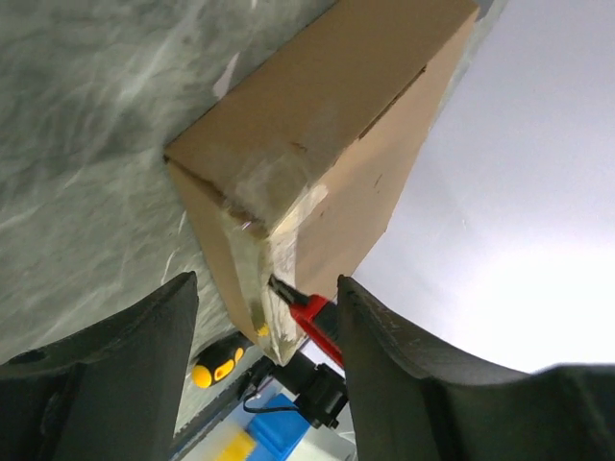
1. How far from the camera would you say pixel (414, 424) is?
Approximately 62 mm.
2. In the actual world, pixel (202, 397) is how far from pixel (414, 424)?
My estimate is 466 mm.
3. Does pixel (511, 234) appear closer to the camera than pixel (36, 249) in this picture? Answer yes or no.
no
